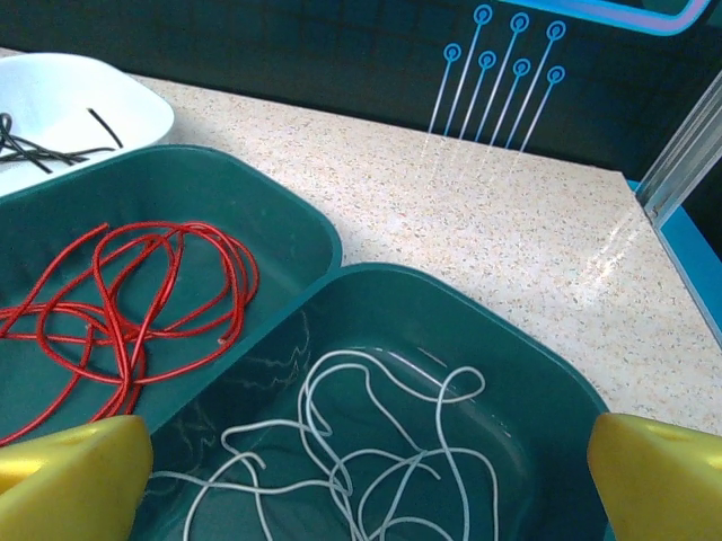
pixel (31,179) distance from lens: 33.9 cm
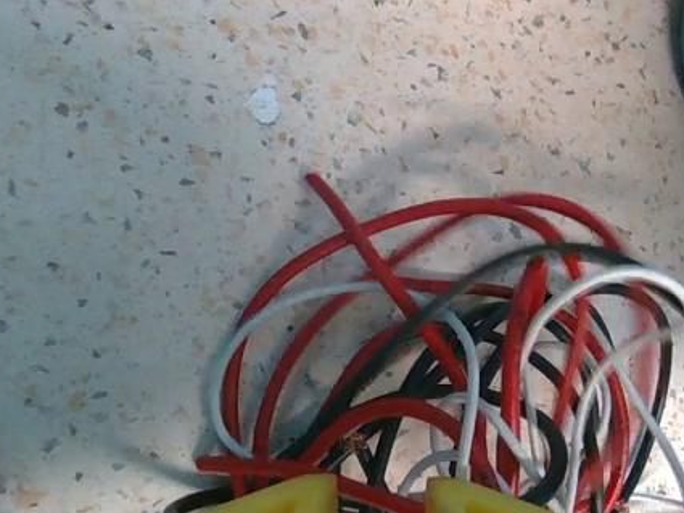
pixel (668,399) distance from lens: 18.5 cm
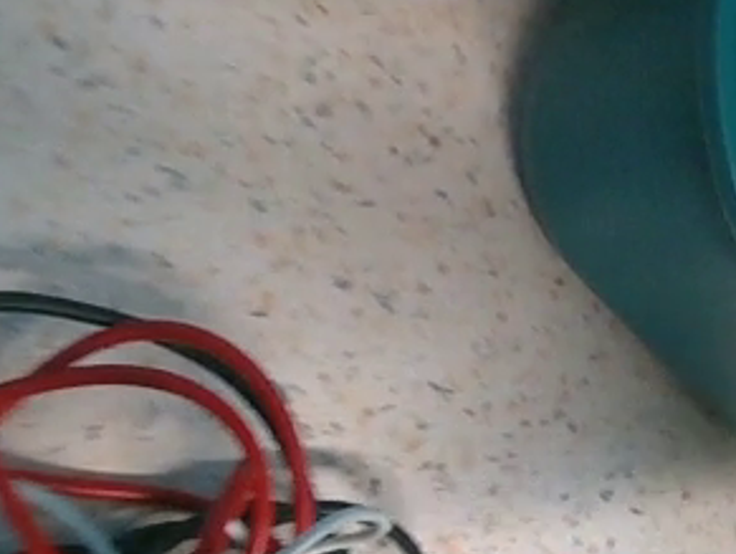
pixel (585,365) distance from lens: 24.0 cm
